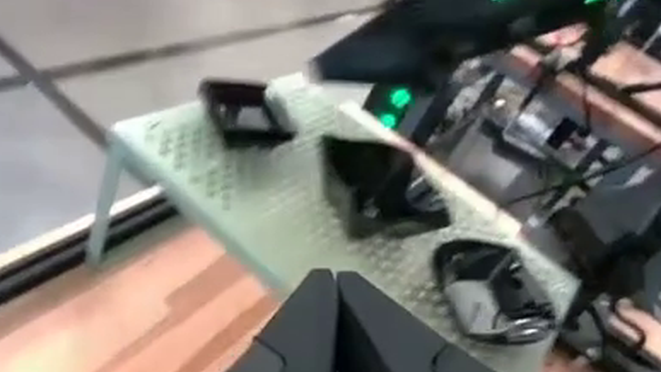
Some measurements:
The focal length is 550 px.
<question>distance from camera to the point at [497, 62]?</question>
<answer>about 1.68 meters</answer>
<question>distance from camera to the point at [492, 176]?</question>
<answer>about 2.74 meters</answer>
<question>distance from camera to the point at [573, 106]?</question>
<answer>about 1.60 meters</answer>
